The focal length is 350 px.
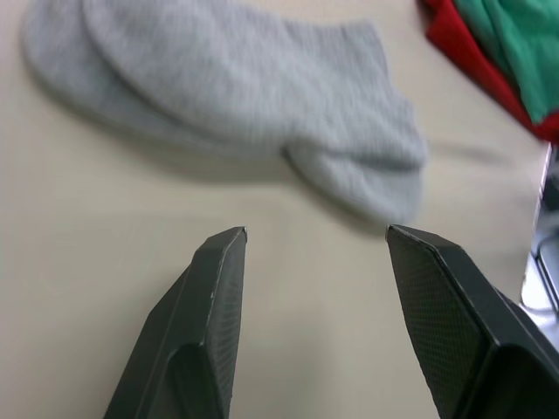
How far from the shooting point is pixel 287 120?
0.14 meters

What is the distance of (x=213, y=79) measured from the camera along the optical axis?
11.8 cm

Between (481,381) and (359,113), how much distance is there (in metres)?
0.15

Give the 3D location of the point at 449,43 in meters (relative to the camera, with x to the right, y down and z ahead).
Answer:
(0.150, -0.148, 0.301)

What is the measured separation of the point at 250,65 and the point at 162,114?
4.3 centimetres

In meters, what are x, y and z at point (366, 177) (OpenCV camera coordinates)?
(0.042, -0.016, 0.164)

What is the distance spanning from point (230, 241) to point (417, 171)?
5.64 inches

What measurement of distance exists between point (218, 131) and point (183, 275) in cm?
6.7

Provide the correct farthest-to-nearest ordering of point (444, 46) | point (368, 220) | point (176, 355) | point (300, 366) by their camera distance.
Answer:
point (444, 46)
point (368, 220)
point (300, 366)
point (176, 355)

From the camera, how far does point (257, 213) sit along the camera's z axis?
126 millimetres

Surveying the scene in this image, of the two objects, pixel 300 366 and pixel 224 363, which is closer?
pixel 224 363

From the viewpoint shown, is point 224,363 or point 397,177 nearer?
point 224,363

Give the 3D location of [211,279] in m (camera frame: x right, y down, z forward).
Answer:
(-0.013, 0.013, 0.067)

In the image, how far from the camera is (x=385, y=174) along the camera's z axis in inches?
6.82

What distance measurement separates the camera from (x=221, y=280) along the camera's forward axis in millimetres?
68

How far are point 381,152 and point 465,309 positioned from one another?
126 mm

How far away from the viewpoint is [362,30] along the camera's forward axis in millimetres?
211

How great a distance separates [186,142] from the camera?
0.392 ft

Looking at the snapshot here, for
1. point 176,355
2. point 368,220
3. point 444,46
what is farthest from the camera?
point 444,46

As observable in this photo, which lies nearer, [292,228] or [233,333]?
[233,333]

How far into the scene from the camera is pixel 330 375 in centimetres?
10.5

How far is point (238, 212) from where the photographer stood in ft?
0.40

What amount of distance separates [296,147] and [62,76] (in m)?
0.09
